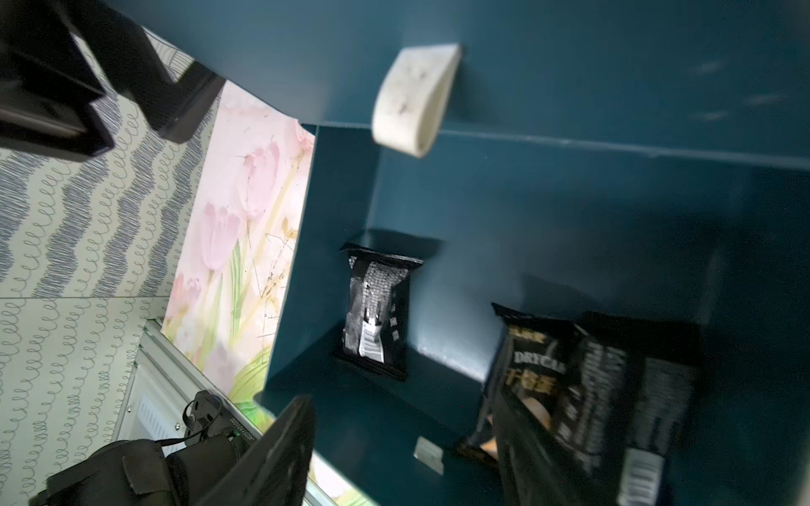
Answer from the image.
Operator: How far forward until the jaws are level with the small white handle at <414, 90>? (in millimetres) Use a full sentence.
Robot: Counting only the direction the gripper points, the small white handle at <414, 90> is ahead of the jaw tips by 7mm.
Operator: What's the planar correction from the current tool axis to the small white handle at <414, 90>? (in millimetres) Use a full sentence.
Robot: To center the small white handle at <414, 90> on the tool axis, the gripper moves 2mm right and 89mm up.
